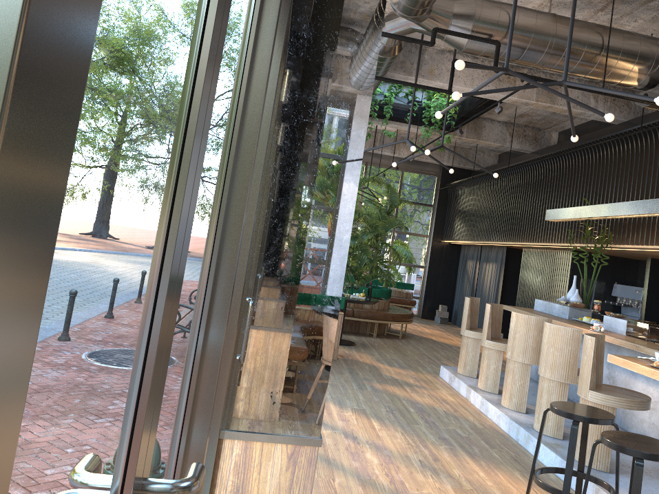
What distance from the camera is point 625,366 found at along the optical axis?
13.2 ft

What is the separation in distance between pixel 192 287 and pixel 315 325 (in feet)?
4.01

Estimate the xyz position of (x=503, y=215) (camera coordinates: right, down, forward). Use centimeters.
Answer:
(338, -61, 1160)

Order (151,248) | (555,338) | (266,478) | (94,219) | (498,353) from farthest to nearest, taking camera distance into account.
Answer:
(498,353)
(555,338)
(266,478)
(151,248)
(94,219)

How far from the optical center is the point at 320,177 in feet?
8.02

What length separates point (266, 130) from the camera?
7.73 feet

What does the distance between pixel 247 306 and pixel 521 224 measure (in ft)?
29.9

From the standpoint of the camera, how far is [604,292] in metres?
9.73

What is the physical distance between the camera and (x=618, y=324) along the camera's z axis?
20.5ft

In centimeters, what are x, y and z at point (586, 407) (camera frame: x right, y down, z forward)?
(172, 108, 403)

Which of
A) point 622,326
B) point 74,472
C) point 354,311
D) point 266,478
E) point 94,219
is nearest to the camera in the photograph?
point 94,219

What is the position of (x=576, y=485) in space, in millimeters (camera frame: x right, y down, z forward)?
(1703, 1648, 4188)

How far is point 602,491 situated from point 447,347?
703 cm

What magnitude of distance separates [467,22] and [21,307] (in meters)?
5.68

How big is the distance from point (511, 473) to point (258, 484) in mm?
2935

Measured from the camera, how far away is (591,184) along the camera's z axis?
8390 millimetres

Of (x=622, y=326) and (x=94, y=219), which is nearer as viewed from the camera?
(x=94, y=219)

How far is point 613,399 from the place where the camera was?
447 cm

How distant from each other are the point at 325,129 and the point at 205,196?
129 centimetres

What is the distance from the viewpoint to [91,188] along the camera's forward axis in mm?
497

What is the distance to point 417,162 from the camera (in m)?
15.8

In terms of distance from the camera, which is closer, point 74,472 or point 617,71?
point 74,472

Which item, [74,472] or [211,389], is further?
[211,389]
